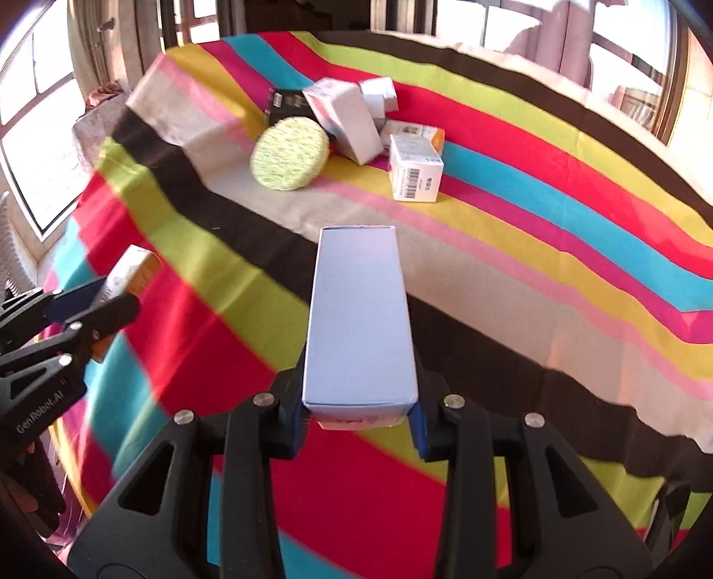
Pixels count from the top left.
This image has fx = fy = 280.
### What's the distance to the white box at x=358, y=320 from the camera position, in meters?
0.099 m

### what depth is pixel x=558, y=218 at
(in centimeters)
24.0 cm

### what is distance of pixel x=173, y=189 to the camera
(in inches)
8.9 in

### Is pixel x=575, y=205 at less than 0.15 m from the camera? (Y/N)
N

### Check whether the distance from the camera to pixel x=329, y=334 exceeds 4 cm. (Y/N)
Y

